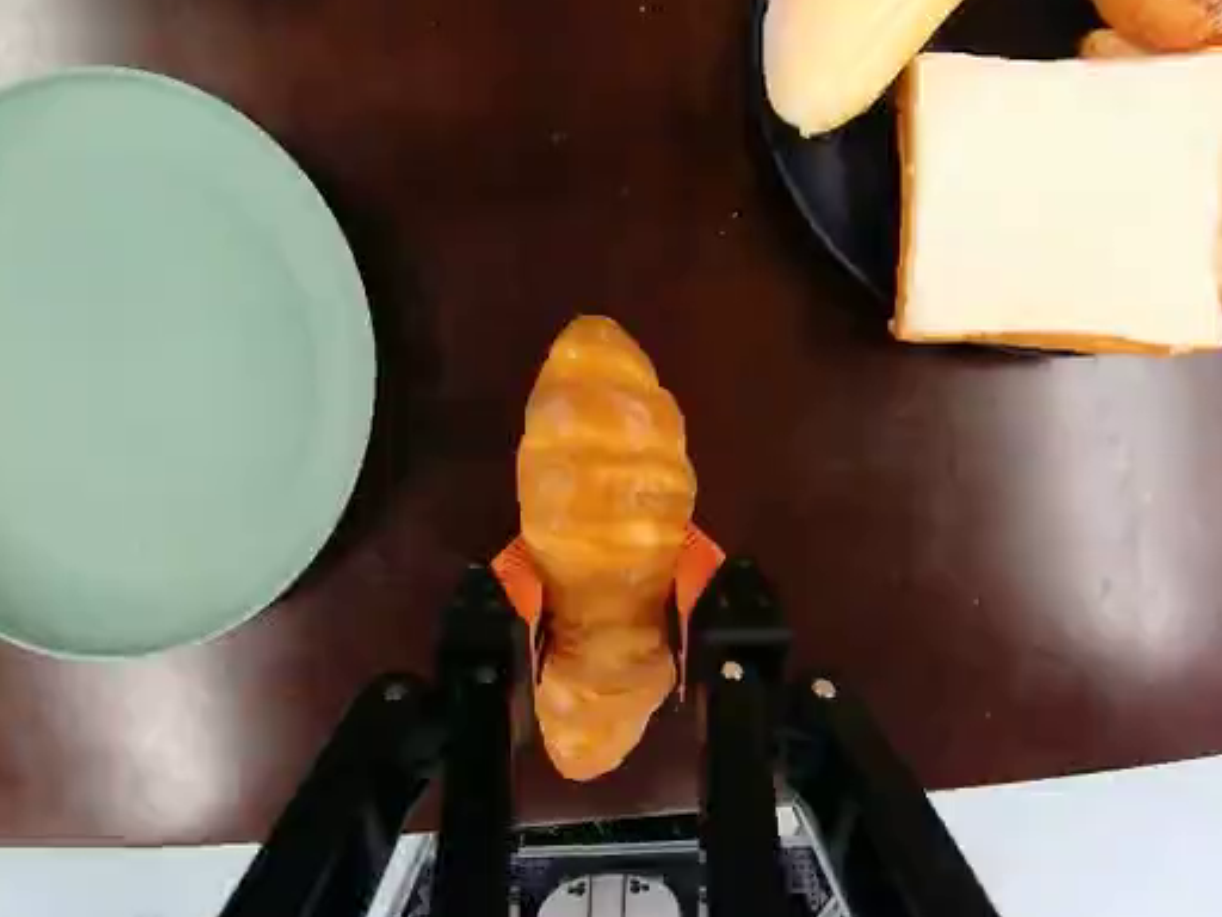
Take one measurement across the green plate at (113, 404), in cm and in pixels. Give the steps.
Physical size ≈ 25.6 cm
Endpoints: (26, 82), (180, 647)
Size in the image = √((180 - 26)² + (647 - 82)²) = 586 px
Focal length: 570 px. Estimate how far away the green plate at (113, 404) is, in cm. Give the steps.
Distance = focal length · physical size / size in the image = 570 · 25.6 / 586 = 24.9 cm
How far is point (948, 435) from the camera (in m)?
0.25
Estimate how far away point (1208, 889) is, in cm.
98.9
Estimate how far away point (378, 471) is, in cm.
26.0
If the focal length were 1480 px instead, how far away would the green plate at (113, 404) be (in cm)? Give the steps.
Distance = focal length · physical size / size in the image = 1480 · 25.6 / 586 = 64.7 cm
